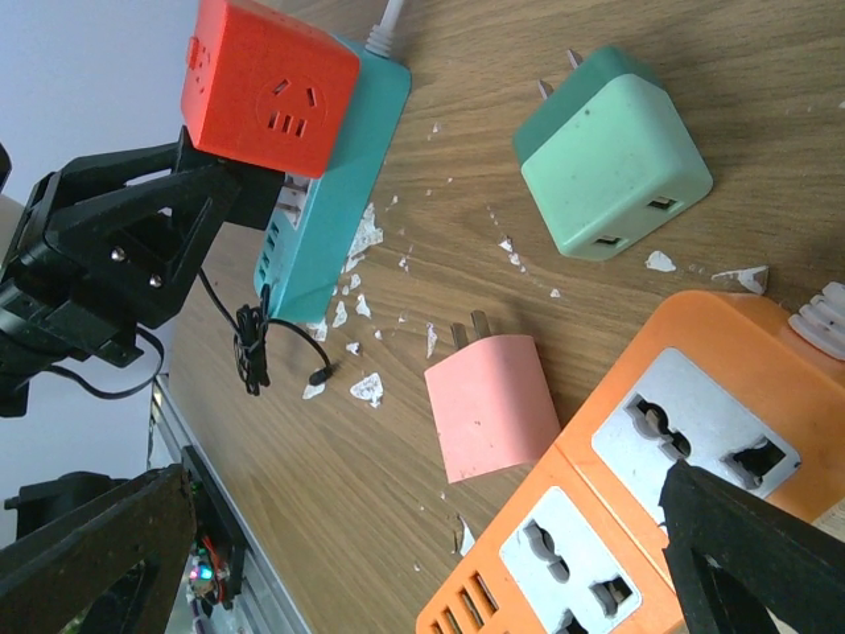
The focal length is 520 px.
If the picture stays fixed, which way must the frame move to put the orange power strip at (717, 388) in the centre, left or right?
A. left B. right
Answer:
B
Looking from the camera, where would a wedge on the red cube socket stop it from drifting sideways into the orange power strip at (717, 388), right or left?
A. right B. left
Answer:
A
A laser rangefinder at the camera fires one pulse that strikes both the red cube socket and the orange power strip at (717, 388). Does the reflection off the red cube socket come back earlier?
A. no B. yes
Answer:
A
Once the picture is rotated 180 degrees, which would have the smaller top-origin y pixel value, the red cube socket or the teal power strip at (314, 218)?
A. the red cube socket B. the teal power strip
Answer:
B
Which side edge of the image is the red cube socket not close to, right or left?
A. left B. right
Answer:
B
